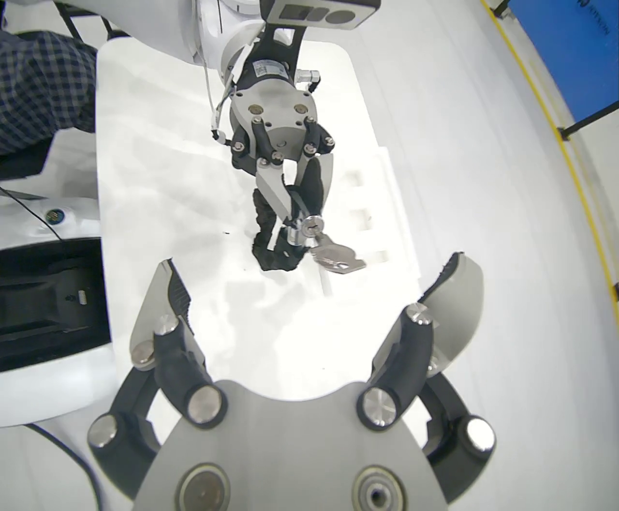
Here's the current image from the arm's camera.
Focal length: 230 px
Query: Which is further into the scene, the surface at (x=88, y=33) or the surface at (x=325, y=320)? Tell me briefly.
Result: My answer is the surface at (x=88, y=33).
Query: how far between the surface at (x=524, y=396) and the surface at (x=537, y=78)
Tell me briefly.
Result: ~2737 mm
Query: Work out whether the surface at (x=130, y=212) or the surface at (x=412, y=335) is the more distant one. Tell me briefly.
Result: the surface at (x=130, y=212)
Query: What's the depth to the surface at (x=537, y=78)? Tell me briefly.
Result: Approximately 1903 mm.
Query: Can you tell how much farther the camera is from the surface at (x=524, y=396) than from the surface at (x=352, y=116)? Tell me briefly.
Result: Just about 658 mm.
